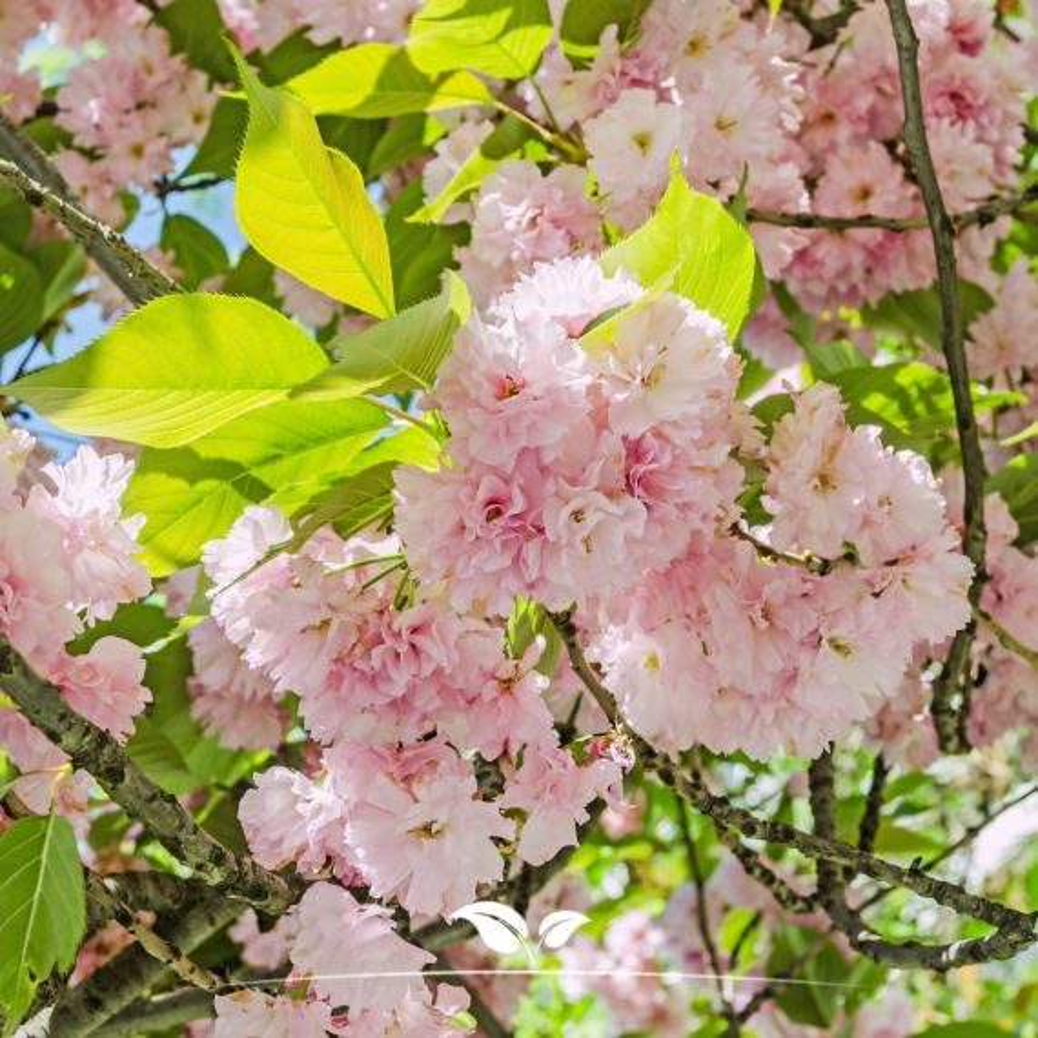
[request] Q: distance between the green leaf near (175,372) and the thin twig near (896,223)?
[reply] about 408 millimetres
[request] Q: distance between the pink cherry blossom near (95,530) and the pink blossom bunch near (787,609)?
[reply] about 201 millimetres
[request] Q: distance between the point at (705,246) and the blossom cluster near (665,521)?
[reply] about 93 millimetres
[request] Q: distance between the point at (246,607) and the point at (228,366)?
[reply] about 67 millimetres
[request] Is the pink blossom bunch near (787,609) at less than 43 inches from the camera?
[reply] yes
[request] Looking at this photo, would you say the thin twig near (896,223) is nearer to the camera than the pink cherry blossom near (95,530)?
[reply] no
